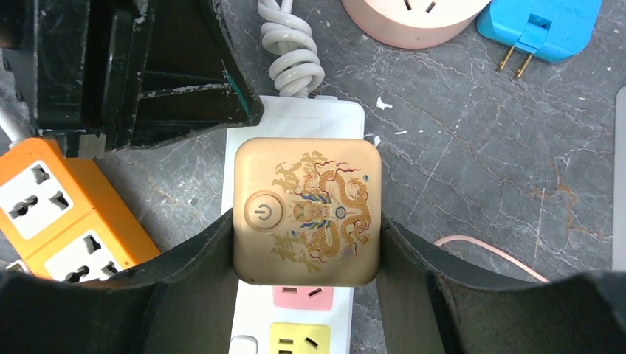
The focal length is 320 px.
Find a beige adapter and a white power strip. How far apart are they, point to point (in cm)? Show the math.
Beige adapter: pixel (307, 180), depth ≈ 11.9 cm
White power strip: pixel (322, 117), depth ≈ 18.0 cm
Gap in the image plane ≈ 3.6 cm
Depth gap = 18.0 − 11.9 = 6.1 cm
Total distance = √(gap in the image plane² + depth gap²) = √(3.6² + 6.1²) = 7.1 cm
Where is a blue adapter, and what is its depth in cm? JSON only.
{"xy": [544, 27], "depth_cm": 19.9}
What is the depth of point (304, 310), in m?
0.18
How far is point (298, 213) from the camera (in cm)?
11.8
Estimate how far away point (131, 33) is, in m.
0.09
